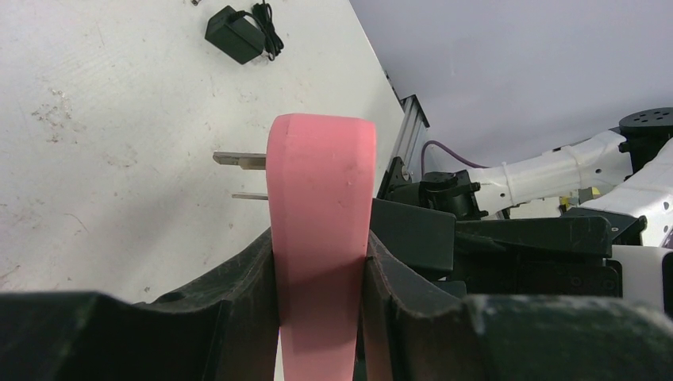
depth diff the surface at (528, 147) - the surface at (532, 278)	57.4 cm
